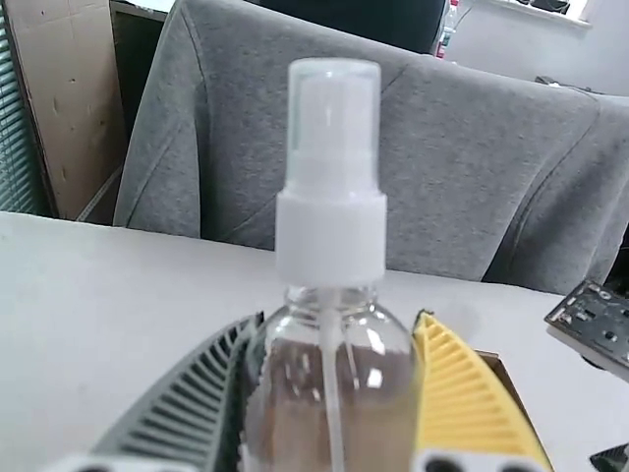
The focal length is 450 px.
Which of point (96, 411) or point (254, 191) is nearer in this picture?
point (96, 411)

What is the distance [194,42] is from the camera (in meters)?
0.370

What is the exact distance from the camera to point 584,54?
236.0cm

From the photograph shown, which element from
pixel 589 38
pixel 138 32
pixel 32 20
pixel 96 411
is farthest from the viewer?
pixel 589 38

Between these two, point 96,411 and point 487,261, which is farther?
point 487,261

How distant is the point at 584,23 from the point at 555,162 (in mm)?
2401

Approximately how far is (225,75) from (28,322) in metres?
0.243

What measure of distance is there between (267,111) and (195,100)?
0.063m

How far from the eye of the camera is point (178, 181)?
408 millimetres

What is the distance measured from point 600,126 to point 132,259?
443mm

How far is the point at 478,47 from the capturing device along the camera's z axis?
233.8cm

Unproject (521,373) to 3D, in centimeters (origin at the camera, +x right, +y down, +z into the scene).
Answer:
(18.1, 11.8, 37.7)

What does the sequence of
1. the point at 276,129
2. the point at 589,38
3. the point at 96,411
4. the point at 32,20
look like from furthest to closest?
1. the point at 589,38
2. the point at 32,20
3. the point at 276,129
4. the point at 96,411

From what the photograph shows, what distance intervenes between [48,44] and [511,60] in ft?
7.384

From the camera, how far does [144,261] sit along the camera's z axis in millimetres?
378

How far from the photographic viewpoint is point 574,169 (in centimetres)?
44.7

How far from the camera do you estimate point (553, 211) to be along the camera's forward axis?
0.474m

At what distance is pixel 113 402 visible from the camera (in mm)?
275

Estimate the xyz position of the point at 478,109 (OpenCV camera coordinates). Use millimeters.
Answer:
(151, -107, 393)

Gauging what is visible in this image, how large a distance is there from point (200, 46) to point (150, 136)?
0.088 metres

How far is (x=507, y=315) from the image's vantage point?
1.423 ft

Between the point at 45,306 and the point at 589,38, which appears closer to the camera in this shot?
the point at 45,306

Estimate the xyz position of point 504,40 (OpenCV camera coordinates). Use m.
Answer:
(1.028, -0.989, 2.322)
